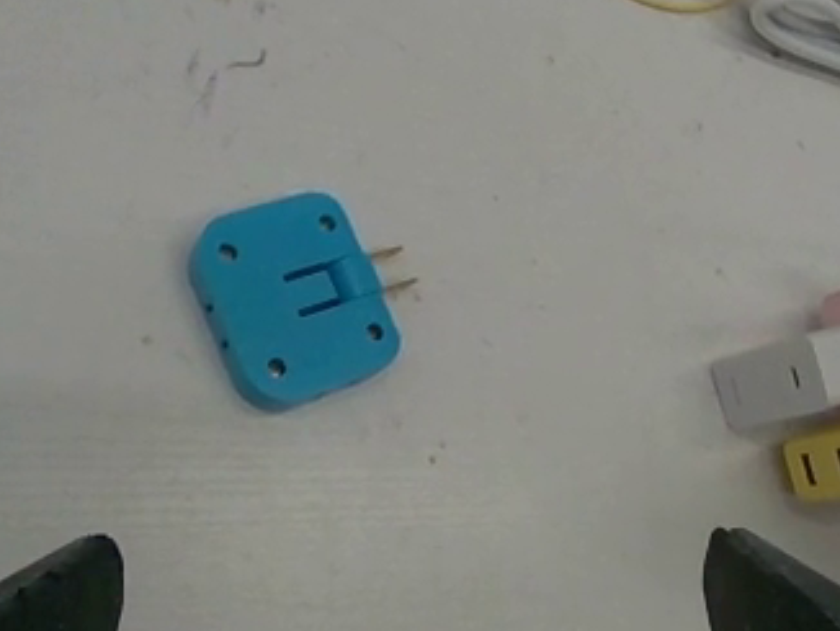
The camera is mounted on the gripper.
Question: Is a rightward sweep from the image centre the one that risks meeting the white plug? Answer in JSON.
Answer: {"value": "yes"}

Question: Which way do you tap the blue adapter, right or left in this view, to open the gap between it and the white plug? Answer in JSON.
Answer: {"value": "left"}

